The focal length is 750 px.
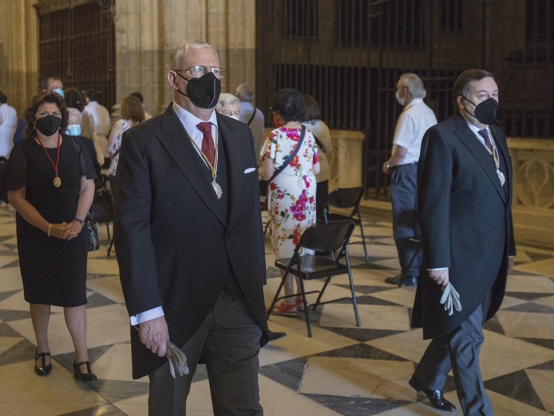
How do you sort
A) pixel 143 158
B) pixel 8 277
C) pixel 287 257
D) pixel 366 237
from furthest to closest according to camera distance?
pixel 366 237
pixel 8 277
pixel 287 257
pixel 143 158

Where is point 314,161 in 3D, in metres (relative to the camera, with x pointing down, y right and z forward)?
(-0.35, 0.28, 5.56)

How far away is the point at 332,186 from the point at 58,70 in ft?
31.0

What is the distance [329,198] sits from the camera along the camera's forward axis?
712 centimetres

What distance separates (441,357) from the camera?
12.1 ft

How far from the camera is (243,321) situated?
2689 mm

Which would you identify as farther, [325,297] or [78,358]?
[325,297]

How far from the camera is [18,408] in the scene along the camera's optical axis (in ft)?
12.7

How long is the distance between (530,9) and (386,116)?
18.1 feet

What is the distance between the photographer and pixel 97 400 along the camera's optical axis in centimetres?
397

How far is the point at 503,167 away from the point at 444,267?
59cm

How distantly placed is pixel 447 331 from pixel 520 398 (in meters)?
0.87

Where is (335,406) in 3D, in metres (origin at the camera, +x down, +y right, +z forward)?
(1.02, 0.30, 3.88)

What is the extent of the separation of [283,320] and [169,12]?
7729 millimetres

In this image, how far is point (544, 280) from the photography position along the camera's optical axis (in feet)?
22.1

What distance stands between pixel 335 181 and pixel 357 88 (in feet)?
16.7

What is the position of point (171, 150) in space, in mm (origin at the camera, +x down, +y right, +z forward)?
(-197, -364, 2572)

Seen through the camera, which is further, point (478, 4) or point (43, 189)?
point (478, 4)

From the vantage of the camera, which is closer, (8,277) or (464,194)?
(464,194)

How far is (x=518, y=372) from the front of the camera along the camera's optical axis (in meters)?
4.40

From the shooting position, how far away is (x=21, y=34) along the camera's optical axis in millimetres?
19150

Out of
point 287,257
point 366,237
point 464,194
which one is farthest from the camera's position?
point 366,237

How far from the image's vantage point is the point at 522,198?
862 centimetres
